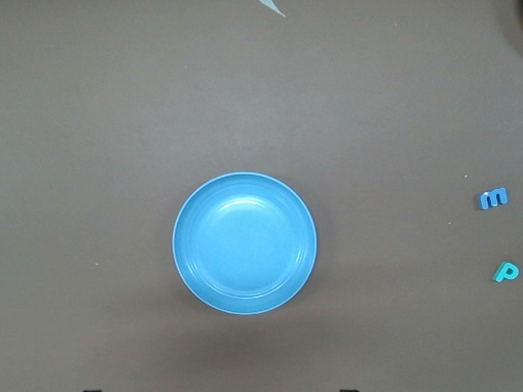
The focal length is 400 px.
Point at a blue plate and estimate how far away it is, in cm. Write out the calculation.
Pixel: (246, 239)
Edges: (173, 243), (315, 243)
Size in pixels = 315 - 173 = 142 px
Real size ~ 19.6 cm
Distance = focal length * real size / size in pixels = 400 * 19.6 / 142 = 55.2 cm
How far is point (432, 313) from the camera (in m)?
0.58
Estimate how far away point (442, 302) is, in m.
0.58
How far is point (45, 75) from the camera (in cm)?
53.5
